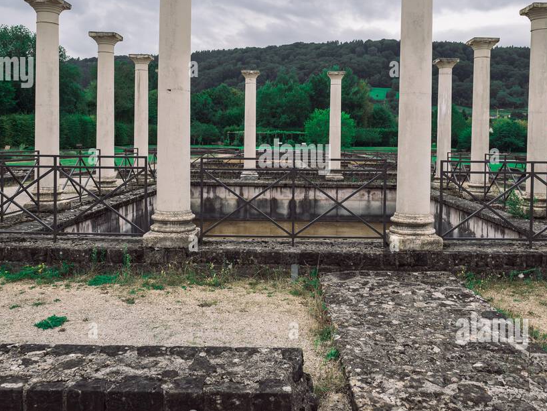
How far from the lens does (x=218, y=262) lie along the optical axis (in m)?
8.26

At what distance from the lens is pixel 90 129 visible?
52411 millimetres

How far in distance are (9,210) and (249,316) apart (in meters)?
12.7

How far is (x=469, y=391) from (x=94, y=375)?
2766 millimetres

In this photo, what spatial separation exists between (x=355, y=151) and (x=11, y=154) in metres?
29.1

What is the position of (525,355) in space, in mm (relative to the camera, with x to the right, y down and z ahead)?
(2236, 1330, 4572)

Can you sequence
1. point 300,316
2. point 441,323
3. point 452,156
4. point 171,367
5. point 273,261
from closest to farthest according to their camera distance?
point 171,367 < point 441,323 < point 300,316 < point 273,261 < point 452,156

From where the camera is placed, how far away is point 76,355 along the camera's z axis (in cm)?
418

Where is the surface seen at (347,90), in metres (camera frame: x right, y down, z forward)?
(9.89, -15.45, 68.86)

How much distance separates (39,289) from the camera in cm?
757

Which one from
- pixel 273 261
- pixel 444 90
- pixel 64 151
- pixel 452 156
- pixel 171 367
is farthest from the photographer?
pixel 64 151

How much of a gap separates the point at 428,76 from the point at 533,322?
4.00m

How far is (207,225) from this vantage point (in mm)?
16756

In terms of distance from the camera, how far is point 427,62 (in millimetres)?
7970

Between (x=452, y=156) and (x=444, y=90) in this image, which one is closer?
(x=444, y=90)

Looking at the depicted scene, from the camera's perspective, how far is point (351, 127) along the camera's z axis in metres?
46.5

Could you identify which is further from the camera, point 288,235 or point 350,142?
point 350,142

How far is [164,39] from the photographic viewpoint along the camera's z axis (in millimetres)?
8323

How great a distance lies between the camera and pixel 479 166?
17165mm

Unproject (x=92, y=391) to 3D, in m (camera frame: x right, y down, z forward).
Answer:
(-1.22, 1.26, 3.62)

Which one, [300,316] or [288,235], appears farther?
[288,235]

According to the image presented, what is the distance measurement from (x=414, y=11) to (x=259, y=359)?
6.08 m

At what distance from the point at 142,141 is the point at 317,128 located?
87.6ft
